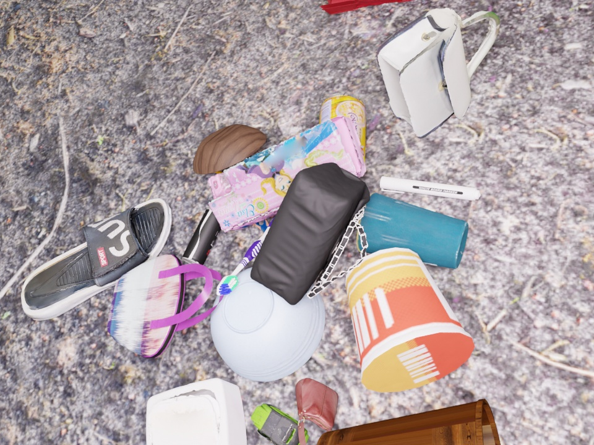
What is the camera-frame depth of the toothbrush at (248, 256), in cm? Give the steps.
Edges: (273, 219), (217, 295)
Actual span parallel to the image plane ≈ 12.2 cm
Span in pixels = √((273 − 217)² + (295 − 219)²) = 94 px
Focal length ≈ 570 px
Distance = focal length × actual span ÷ span in pixels = 570 × 12.2 ÷ 94 = 74.0 cm
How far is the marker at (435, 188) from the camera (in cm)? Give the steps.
Edges: (379, 183), (480, 194)
Actual span parallel to the image plane ≈ 13.4 cm
Span in pixels = √((480 − 379)² + (194 − 183)²) = 102 px
Distance = focal length × actual span ÷ span in pixels = 570 × 13.4 ÷ 102 = 74.9 cm
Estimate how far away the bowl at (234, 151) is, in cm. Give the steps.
Edges: (193, 170), (265, 134)
Actual span parallel to the image plane ≈ 11.8 cm
Span in pixels = √((265 − 193)² + (170 − 134)²) = 80 px
Distance = focal length × actual span ÷ span in pixels = 570 × 11.8 ÷ 80 = 84.1 cm
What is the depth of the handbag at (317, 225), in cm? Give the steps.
Edges: (343, 169), (268, 288)
Actual span parallel to the image plane ≈ 16.4 cm
Span in pixels = √((343 − 268)² + (288 − 169)²) = 141 px
Distance = focal length × actual span ÷ span in pixels = 570 × 16.4 ÷ 141 = 66.3 cm
